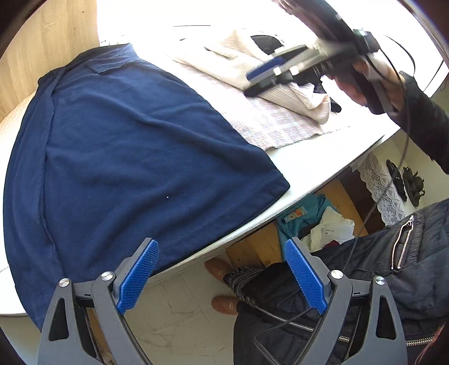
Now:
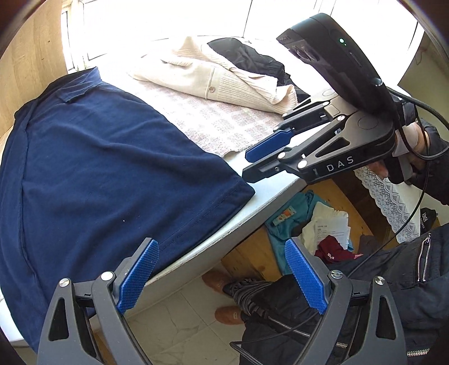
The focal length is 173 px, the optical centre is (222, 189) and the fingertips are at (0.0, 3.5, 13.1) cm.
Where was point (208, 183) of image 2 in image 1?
[251, 172]
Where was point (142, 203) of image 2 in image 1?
[187, 182]
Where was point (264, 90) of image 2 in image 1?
[303, 94]
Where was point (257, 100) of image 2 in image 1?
[295, 103]
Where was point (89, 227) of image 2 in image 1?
[127, 199]
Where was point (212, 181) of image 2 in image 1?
[254, 171]
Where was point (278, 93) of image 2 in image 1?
[314, 99]
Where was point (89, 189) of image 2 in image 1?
[129, 161]
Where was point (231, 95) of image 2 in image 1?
[272, 93]
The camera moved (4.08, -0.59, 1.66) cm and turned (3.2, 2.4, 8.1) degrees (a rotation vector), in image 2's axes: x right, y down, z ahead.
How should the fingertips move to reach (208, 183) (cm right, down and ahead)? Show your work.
Match in image 1: (251, 172)
Lens distortion: small
Without the rotation = (251, 172) rotated by (-3.2, -2.4, -8.1) degrees = (242, 178)
Parallax in x = 242 - 208 = 34 px
Pixels from centre = 242 - 222 = 20 px
Depth = (focal length * move right - pixels from centre * move ahead) / parallax = (173 * 4.08 - 20 * 1.66) / 34 = (705.84 - 33.2) / 34 = 672.64 / 34 = 19.8 cm
Right of the camera = (x - centre x) * depth / focal length = (208 - 222) * 19.8 / 173 = -1.6 cm
Down from the camera = (y - centre y) * depth / focal length = (183 - 189) * 19.8 / 173 = -0.7 cm
From the fingertips = (right, down, depth) - fingertips = (-1.6, -0.7, 19.8) - (0.0, 3.5, 13.1) = (-1.6, -4.2, 6.7) cm
Between the fingers? no
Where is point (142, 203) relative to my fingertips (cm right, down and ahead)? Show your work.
Match in image 1: (187, 182)
Lens distortion: too large to triangulate
Depth by eye ~ 17.6 cm
Right of the camera ~ -8.8 cm
Down from the camera ~ 1.6 cm
From the fingertips = (right, down, depth) - fingertips = (-8.8, 1.6, 17.6) - (0.0, 3.5, 13.1) = (-8.8, -1.9, 4.5) cm
Between the fingers? no
